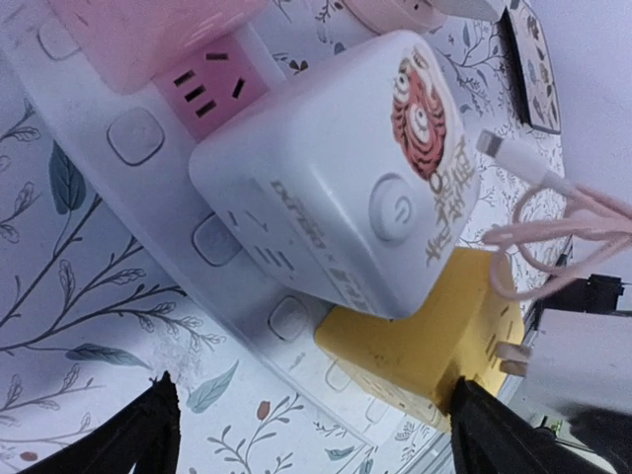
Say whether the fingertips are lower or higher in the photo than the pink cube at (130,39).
lower
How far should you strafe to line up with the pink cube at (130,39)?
left 0.055 m
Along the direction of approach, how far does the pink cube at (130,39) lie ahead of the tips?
0.033 m
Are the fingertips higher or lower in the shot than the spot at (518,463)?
higher
